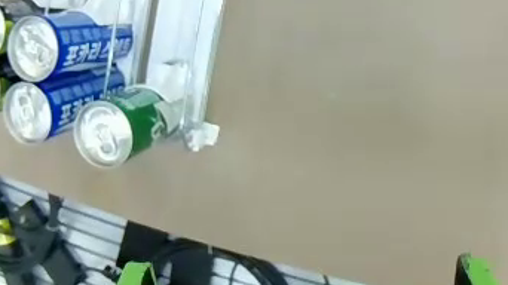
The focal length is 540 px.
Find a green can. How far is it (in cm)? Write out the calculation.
Position in the image: (125, 125)
Opposite edges: (115, 96), (142, 150)
Size in the image = √((142 − 115)² + (150 − 96)²) = 60 px
Real size ≈ 4.6 cm
Distance from the camera = focal length × real size / size in the image = 540 × 4.6 / 60 = 41.4 cm
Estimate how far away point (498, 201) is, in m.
0.49
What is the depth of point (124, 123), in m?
0.38
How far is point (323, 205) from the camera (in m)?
0.52
